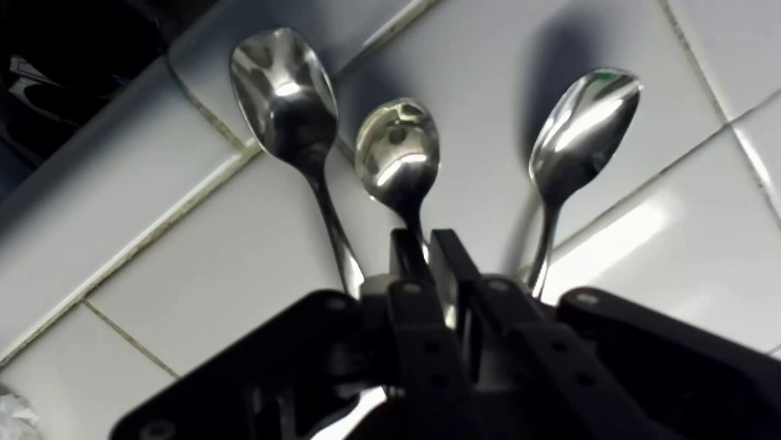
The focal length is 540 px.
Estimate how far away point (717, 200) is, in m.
0.211
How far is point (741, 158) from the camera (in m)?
0.205
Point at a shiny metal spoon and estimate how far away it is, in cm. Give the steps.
Pixel: (396, 141)
Endpoints: (355, 171), (434, 181)
Span in pixels = sqrt((434 - 355)^2 + (181 - 171)^2) = 80 px
True span: about 2.7 cm
Depth = focal length * true span / span in pixels = 540 * 2.7 / 80 = 18.2 cm
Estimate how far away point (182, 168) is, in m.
0.185
